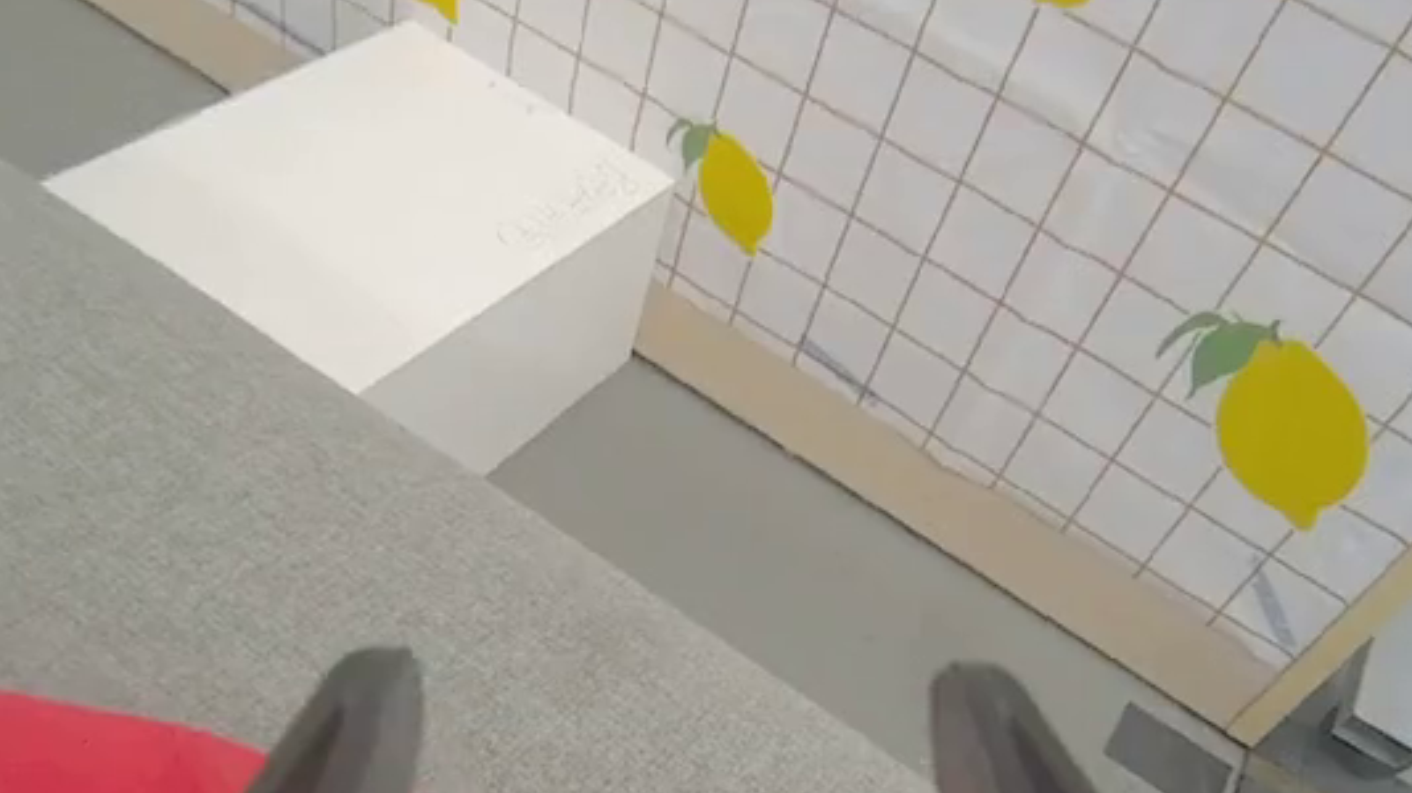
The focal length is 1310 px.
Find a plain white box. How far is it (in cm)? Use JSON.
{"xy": [374, 215], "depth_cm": 72.8}
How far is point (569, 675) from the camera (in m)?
0.296
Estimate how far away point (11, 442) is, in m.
0.298
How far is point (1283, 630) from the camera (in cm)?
73.6
